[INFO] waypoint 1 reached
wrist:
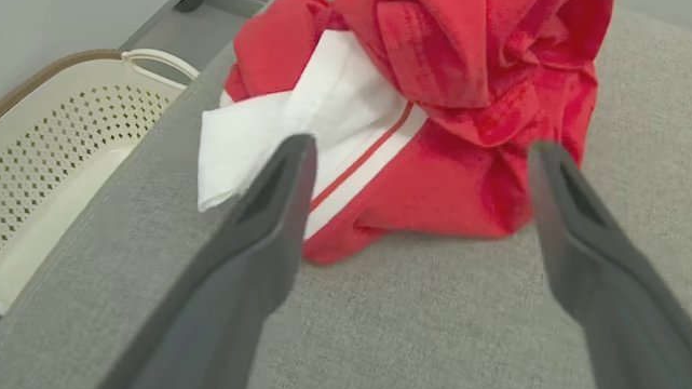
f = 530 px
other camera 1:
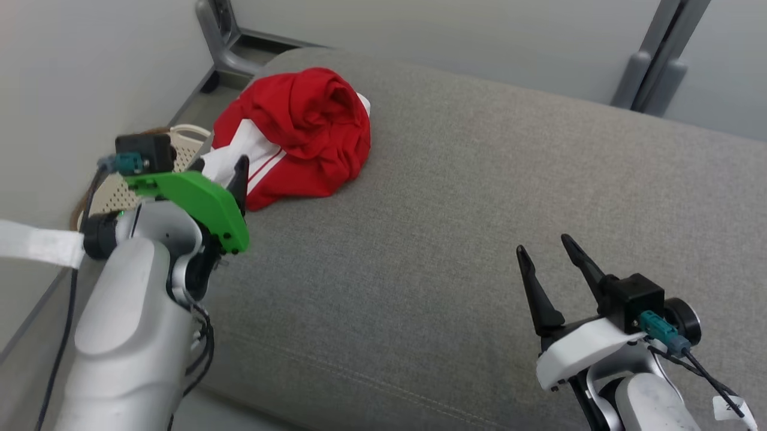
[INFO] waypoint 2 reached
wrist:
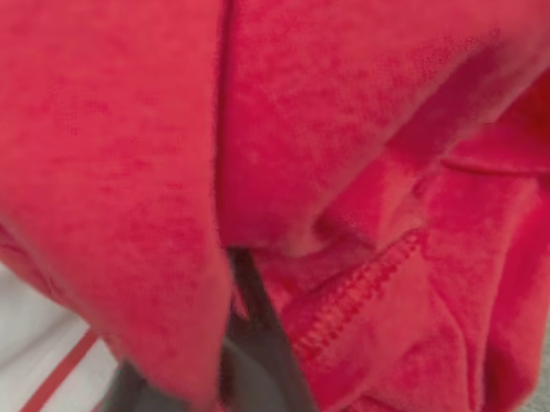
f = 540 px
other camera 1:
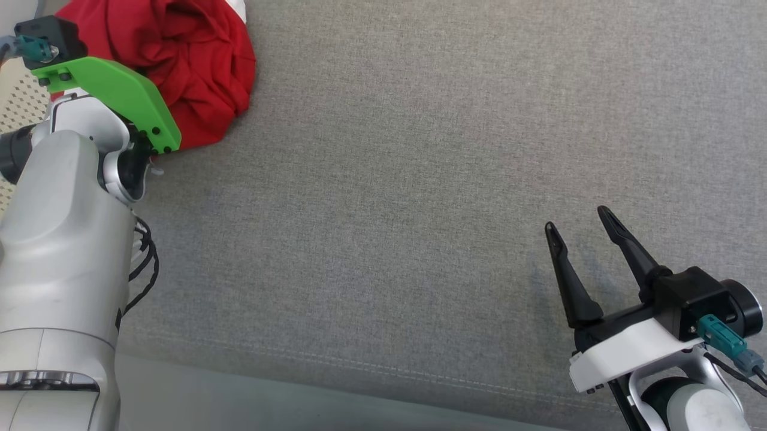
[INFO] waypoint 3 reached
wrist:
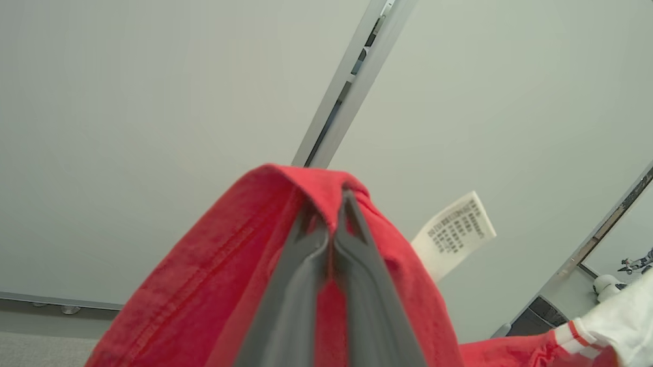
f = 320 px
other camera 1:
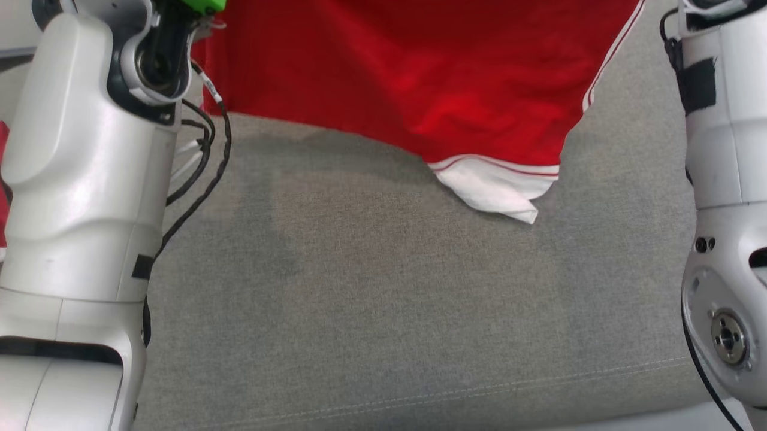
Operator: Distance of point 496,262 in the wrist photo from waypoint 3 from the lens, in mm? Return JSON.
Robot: {"estimate_mm": 1062}
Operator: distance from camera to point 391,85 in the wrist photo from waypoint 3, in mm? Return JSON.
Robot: {"estimate_mm": 657}
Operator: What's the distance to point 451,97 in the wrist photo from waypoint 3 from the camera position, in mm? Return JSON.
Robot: {"estimate_mm": 711}
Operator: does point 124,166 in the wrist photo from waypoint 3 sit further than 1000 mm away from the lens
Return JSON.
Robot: {"estimate": false}
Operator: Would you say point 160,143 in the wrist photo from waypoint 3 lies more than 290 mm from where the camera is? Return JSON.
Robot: {"estimate": true}
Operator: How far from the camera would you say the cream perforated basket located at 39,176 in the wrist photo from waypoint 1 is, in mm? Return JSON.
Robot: {"estimate_mm": 650}
